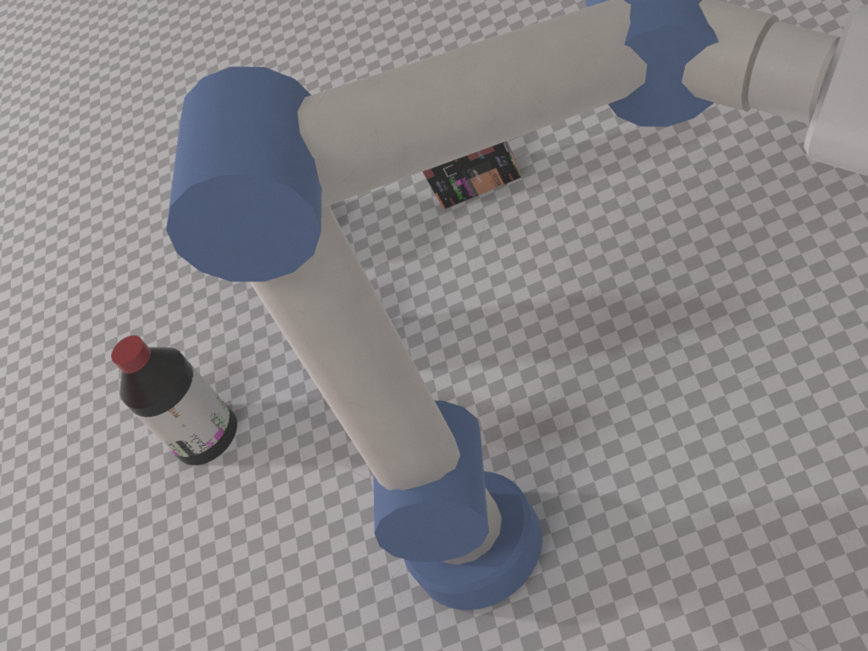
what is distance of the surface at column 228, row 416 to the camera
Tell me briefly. Looks like 116.1 centimetres.
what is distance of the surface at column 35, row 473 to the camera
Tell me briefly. Looks like 123.7 centimetres.
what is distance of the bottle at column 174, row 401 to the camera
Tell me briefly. Looks like 110.0 centimetres.
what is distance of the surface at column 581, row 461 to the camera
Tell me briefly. Looks like 100.9 centimetres.
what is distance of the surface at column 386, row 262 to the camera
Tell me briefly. Looks like 123.0 centimetres.
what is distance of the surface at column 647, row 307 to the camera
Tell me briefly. Looks like 107.8 centimetres.
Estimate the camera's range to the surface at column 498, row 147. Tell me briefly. It's roughly 119.8 centimetres from the lens.
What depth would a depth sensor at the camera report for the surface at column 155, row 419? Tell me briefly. I'd estimate 110.8 centimetres.
